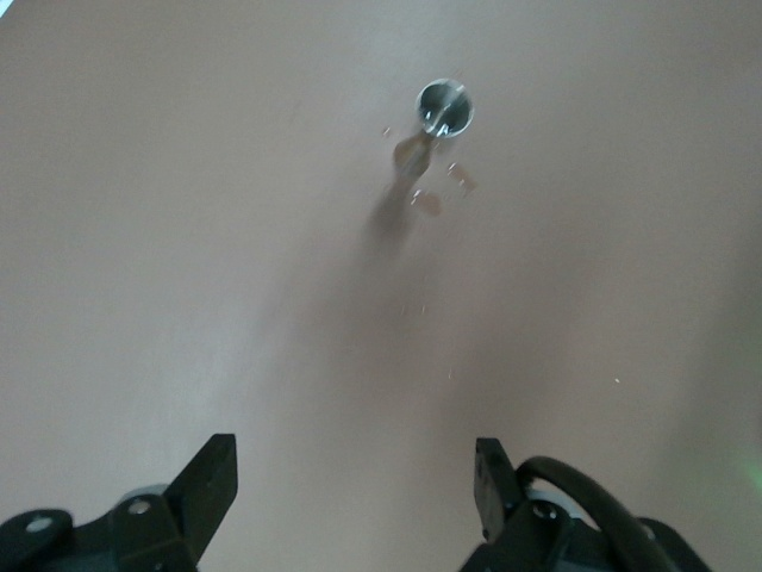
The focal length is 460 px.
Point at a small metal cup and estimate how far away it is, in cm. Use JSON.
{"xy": [445, 107], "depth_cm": 38.9}
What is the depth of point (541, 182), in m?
0.530
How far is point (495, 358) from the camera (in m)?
0.505
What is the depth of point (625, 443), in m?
0.528
